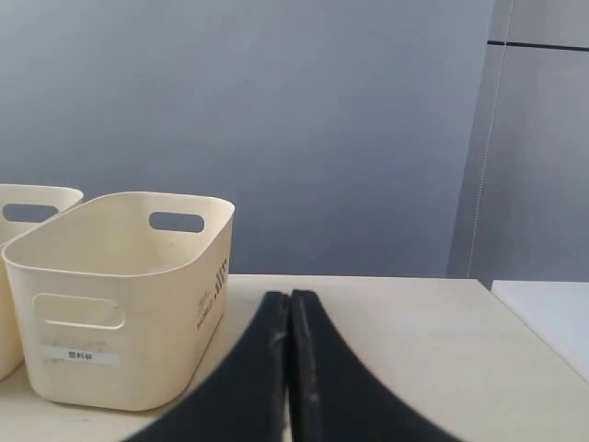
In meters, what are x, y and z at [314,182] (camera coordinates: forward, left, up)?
(0.988, -0.046, 0.041)

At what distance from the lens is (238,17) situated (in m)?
0.884

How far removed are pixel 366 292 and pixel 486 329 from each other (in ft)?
0.549

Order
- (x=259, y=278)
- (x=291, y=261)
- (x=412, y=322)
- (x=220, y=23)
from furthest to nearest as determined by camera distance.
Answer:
1. (x=291, y=261)
2. (x=220, y=23)
3. (x=259, y=278)
4. (x=412, y=322)

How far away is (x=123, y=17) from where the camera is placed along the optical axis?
867 mm

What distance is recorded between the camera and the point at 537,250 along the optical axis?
1.075 meters

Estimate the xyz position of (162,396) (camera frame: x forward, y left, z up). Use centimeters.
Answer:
(41.9, 12.0, -17.8)

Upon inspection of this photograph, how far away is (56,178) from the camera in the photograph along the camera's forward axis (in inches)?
37.16

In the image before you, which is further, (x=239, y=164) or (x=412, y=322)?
(x=239, y=164)

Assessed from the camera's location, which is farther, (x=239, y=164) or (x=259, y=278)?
(x=239, y=164)

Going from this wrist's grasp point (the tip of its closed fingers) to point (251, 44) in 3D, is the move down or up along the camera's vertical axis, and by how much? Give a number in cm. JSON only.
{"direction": "up", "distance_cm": 34.2}

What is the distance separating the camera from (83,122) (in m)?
0.917

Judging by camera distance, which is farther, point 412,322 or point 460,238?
point 460,238

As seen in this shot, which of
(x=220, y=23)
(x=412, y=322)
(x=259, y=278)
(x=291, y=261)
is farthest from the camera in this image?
(x=291, y=261)

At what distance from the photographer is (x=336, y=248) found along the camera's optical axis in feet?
3.392

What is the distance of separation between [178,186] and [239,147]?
156 millimetres

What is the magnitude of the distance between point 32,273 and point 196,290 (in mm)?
134

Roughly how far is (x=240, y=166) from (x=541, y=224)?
70.3cm

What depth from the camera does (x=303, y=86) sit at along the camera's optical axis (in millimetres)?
929

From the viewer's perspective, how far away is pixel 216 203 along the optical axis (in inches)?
23.41

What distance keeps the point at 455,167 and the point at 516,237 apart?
0.234 metres

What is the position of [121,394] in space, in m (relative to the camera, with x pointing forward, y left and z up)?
(0.409, 0.153, -0.172)

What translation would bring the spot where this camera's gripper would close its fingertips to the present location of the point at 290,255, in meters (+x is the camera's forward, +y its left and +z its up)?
(0.910, 0.006, -0.091)

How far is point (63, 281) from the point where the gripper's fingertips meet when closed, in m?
0.317

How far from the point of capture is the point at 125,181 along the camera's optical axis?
0.957 metres

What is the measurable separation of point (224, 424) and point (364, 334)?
0.534 meters

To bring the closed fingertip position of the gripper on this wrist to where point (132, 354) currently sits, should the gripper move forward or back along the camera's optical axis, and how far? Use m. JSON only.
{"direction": "forward", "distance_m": 0.275}
